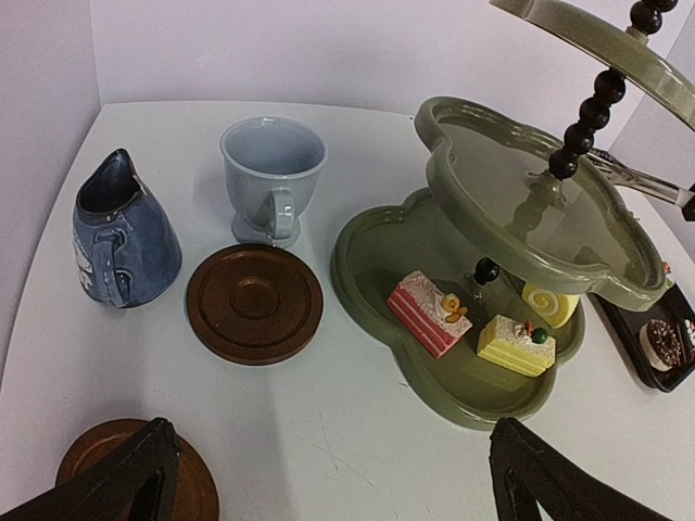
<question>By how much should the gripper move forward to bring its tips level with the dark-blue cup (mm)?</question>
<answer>147mm</answer>
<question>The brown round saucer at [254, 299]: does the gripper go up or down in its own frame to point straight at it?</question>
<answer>Down</answer>
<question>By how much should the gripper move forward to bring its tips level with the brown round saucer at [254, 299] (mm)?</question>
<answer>184mm</answer>
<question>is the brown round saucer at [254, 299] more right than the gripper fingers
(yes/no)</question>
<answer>No</answer>
